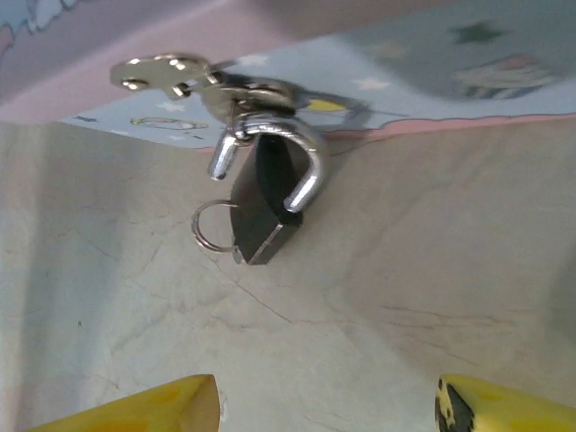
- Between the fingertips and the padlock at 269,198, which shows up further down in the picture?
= the fingertips
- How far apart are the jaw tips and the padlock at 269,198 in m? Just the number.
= 0.055
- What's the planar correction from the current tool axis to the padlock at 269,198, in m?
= 0.016 to the left / 0.034 up
